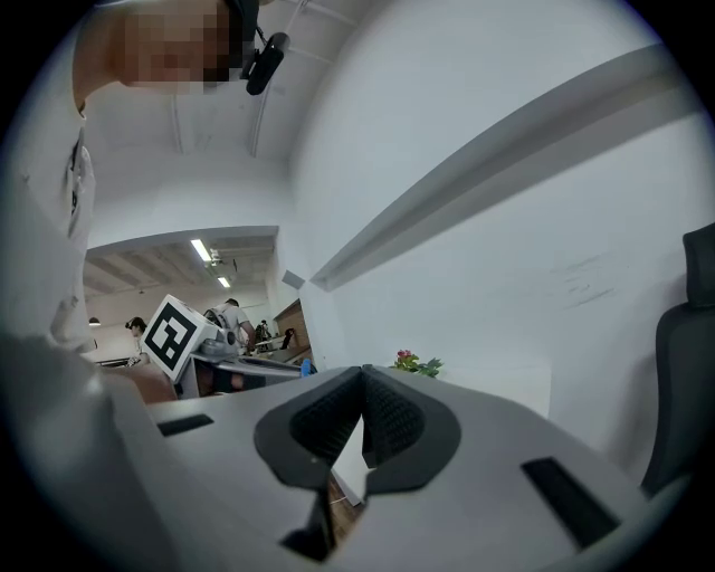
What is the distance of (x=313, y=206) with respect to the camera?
1.232 metres

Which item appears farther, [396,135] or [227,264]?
[227,264]

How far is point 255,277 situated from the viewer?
4.843 meters

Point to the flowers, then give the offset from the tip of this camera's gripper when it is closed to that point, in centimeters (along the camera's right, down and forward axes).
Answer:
[413, 363], offset (21.4, 26.3, 50.5)

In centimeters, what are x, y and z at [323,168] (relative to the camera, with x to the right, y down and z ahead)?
(-26.3, -80.6, 103.6)

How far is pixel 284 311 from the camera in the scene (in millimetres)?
3267

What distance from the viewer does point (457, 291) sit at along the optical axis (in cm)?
60.6

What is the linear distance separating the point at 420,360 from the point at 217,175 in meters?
2.442

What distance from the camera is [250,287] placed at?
4914 mm

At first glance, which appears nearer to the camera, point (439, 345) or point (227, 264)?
point (439, 345)

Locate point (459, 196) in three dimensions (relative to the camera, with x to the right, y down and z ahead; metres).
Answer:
(0.365, -0.323, 0.534)

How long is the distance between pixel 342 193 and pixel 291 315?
2.922 metres

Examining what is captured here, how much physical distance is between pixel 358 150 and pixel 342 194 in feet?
0.827

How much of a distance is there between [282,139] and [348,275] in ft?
5.707

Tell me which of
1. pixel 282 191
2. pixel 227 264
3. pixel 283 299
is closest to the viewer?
pixel 282 191

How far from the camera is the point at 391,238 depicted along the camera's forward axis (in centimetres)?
84.2

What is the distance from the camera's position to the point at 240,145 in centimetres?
147.1

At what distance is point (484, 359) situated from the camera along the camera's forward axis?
533 mm
